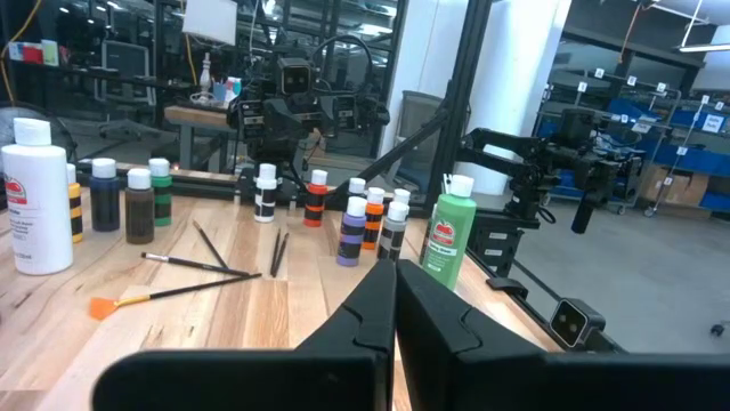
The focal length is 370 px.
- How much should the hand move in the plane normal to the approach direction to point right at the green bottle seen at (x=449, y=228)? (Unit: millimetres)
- 93 mm right, then 128 mm down.
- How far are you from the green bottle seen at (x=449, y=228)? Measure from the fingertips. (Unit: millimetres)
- 371 mm.
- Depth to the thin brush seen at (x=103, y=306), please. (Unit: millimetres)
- 369 mm.
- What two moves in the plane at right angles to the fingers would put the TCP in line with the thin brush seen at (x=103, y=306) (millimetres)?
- 277 mm left, then 163 mm down.
